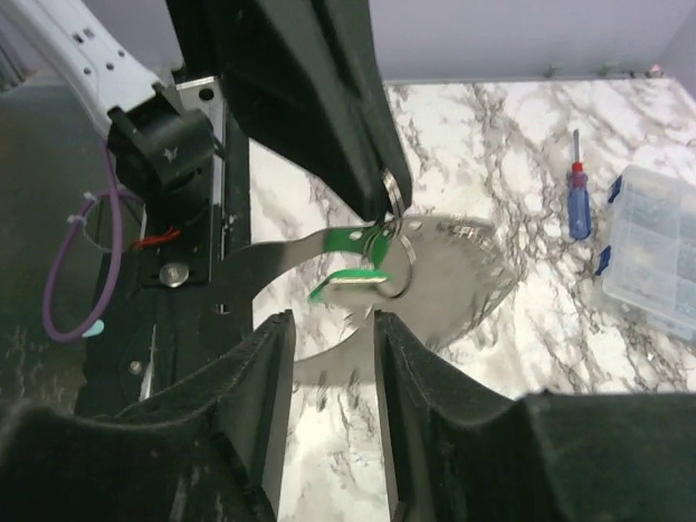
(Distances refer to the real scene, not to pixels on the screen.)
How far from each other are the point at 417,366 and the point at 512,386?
36.6cm

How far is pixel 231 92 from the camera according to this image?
16.5 cm

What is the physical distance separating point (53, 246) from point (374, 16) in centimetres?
52.5

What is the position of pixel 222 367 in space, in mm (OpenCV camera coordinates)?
(-27, 23, 95)

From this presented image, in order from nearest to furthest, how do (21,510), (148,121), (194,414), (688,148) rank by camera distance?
1. (21,510)
2. (194,414)
3. (148,121)
4. (688,148)

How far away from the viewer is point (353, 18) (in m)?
0.129

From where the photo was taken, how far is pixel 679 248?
0.473 m

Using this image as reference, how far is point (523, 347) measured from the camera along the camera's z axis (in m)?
0.440

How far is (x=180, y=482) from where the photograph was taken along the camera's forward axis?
0.056m

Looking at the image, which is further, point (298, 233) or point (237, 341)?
point (298, 233)

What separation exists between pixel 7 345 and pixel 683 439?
51.7 centimetres

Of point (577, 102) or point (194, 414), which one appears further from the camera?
point (577, 102)

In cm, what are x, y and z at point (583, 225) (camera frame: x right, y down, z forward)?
(28.1, -4.2, 51.7)

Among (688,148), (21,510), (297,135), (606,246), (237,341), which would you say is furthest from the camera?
(688,148)

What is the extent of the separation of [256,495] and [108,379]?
0.367 m

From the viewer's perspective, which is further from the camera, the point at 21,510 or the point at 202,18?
the point at 202,18

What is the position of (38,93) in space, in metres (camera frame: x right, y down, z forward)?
(-0.431, -0.233, 0.608)

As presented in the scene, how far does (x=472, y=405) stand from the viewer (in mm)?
71

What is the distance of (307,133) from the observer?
0.143 meters

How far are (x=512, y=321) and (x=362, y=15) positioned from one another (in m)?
0.390

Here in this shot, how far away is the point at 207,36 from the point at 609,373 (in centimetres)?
45.4

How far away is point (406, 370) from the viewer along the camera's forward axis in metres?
0.091

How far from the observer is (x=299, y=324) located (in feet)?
1.447
